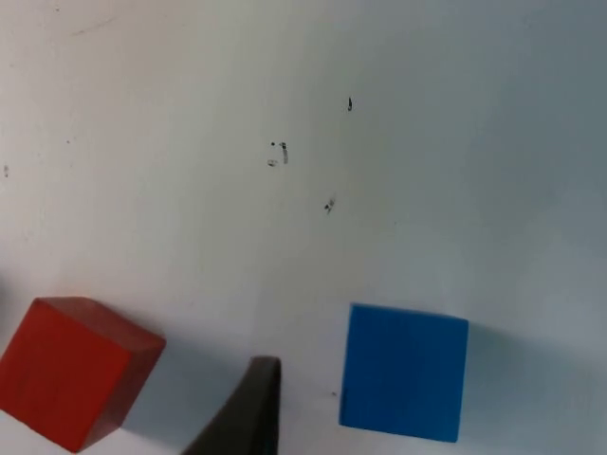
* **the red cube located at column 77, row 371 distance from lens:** 9.6 in
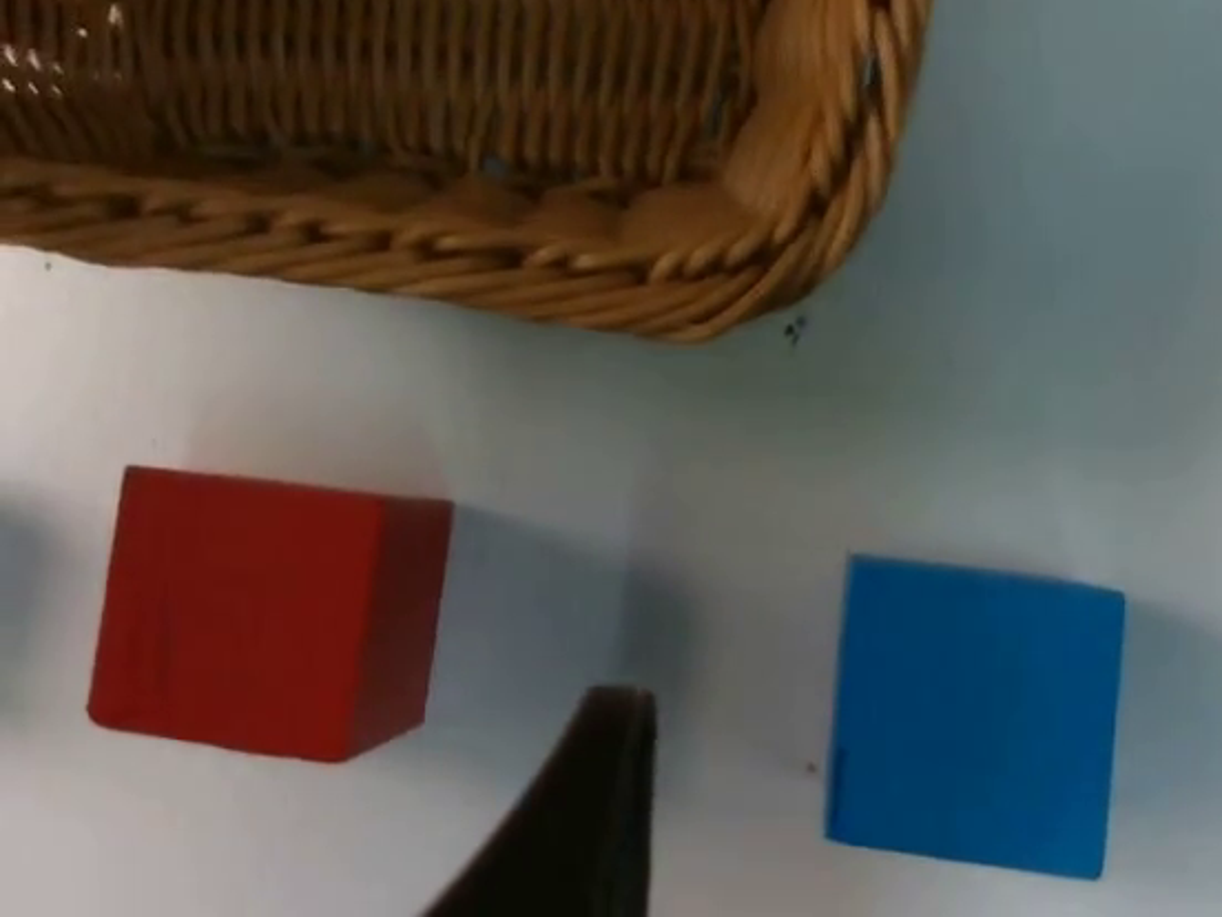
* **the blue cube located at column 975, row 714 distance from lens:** 9.3 in
